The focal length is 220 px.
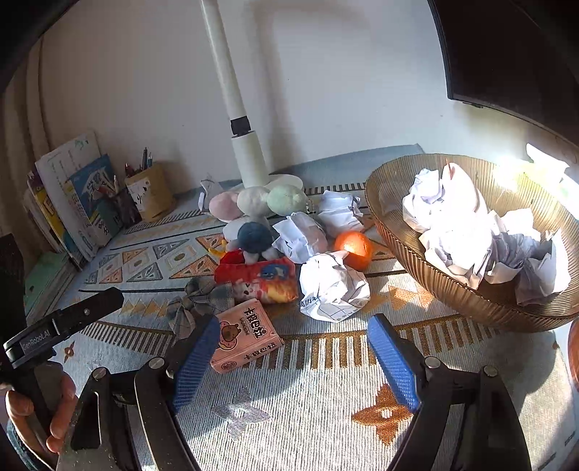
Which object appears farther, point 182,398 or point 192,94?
point 192,94

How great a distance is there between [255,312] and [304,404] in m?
0.081

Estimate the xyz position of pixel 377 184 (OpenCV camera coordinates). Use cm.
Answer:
(8.8, -7.5, 21.0)

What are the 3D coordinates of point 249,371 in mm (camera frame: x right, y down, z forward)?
(-33, 89, 154)

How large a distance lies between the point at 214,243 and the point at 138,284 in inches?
5.22

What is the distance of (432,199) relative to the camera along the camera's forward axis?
0.610ft

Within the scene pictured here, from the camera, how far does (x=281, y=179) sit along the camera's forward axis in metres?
0.395

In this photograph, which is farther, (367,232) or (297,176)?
(297,176)

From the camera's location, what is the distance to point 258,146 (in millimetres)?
353

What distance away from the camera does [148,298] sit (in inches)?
9.51

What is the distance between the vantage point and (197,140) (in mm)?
405

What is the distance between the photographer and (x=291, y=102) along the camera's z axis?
0.349 metres

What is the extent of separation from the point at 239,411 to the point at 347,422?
0.249 feet

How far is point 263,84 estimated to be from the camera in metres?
0.327

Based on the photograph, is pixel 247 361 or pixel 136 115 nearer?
pixel 247 361

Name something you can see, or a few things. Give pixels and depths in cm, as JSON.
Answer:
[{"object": "plush doll", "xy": [253, 236], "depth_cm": 23.4}, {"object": "pink snack box", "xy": [245, 334], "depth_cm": 15.9}, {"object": "amber ribbed bowl", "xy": [481, 300], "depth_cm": 8.0}, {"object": "red snack bag", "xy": [260, 278], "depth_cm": 19.9}, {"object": "crumpled paper ball", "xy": [330, 289], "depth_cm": 17.0}]

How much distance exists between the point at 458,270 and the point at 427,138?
1.241 ft

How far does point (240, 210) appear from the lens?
251mm
